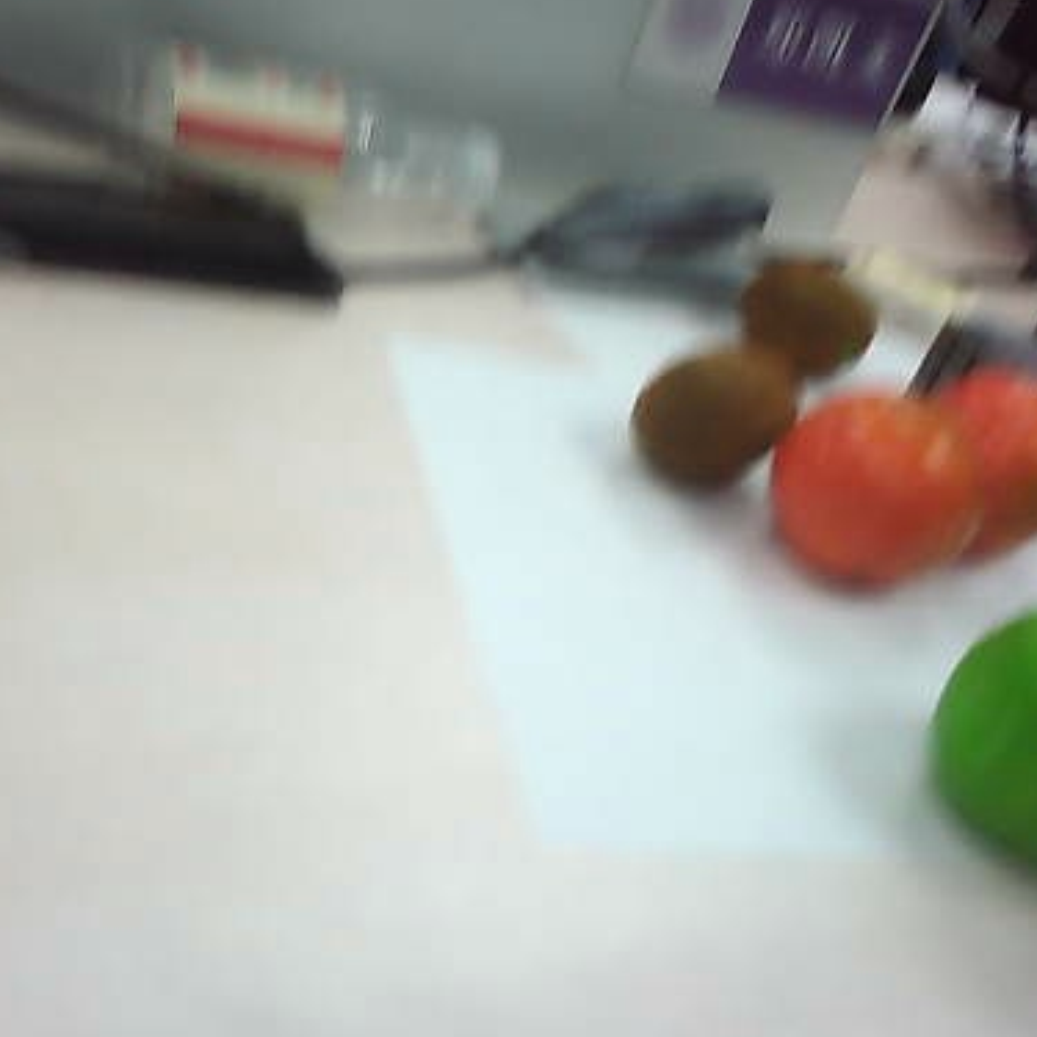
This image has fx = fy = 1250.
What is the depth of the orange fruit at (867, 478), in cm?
46.5
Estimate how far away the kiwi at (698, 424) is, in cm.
49.6
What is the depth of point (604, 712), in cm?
39.4
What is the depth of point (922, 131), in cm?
106.5
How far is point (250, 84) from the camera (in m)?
0.590
